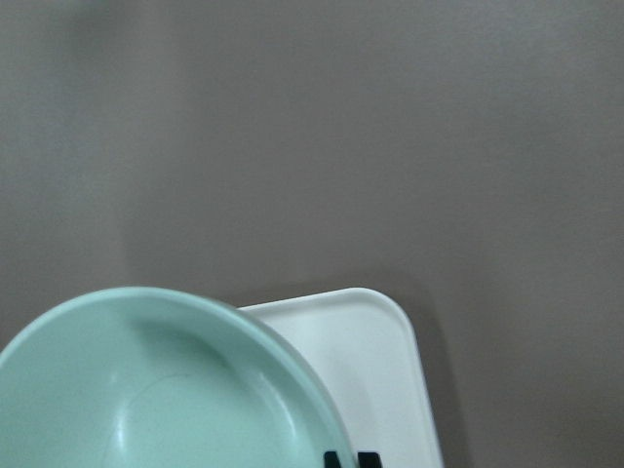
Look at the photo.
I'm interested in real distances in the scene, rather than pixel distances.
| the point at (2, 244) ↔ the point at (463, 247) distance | 39.8cm |
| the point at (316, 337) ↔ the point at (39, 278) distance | 25.8cm |
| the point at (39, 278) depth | 39.3cm |
